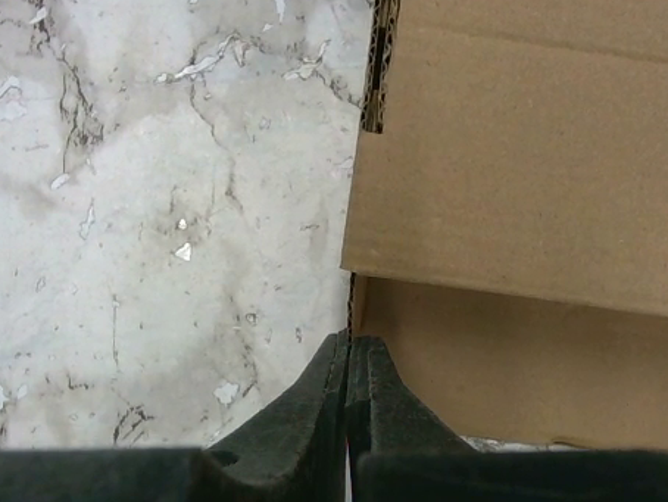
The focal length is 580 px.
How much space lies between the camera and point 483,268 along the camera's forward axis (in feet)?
0.392

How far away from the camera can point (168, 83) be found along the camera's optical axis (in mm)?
188

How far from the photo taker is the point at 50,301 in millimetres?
179

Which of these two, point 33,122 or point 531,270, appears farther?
point 33,122

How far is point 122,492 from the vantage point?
3.3 cm

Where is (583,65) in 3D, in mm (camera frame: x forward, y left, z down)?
(117, -52, -38)

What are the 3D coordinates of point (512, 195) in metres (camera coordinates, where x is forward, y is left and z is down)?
(0.119, -0.037, -0.012)

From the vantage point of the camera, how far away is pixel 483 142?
11.9 cm

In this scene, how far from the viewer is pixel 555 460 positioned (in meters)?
0.032

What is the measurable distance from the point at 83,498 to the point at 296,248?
145 mm

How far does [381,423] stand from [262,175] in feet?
0.363

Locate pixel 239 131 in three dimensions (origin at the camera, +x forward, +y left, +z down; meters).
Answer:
(0.184, 0.029, -0.037)

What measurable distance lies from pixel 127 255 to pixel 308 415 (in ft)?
0.358

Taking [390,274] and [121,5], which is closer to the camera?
[390,274]

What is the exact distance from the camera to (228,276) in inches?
6.97

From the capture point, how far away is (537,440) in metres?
0.156

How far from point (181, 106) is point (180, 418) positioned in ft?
0.312

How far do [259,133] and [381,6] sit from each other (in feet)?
0.240

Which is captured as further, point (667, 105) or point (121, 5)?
point (121, 5)

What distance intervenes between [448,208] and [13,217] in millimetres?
137

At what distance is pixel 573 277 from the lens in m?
0.118
